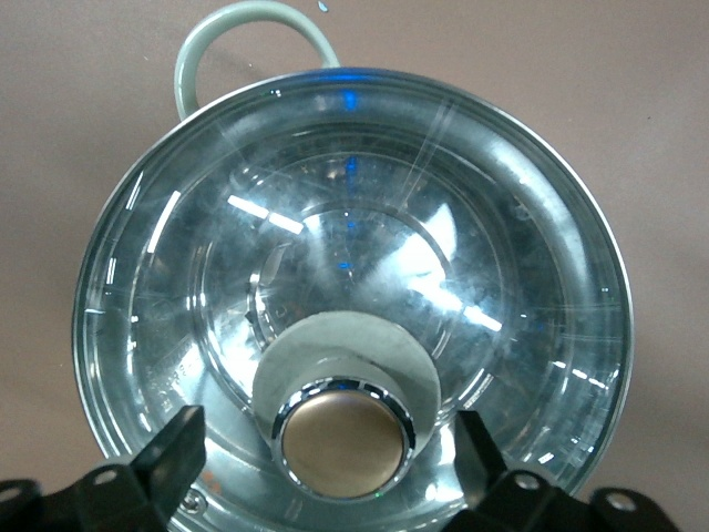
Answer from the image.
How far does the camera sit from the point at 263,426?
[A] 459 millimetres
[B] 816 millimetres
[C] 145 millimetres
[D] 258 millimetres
C
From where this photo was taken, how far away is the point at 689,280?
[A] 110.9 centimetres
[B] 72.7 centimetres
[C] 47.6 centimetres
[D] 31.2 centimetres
D
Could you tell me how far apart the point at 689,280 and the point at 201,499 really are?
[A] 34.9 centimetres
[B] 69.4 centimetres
A
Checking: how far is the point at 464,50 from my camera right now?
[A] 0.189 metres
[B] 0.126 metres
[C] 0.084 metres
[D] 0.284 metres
D
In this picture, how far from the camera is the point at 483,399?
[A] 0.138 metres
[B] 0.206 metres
B
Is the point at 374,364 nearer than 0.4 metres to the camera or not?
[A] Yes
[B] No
A
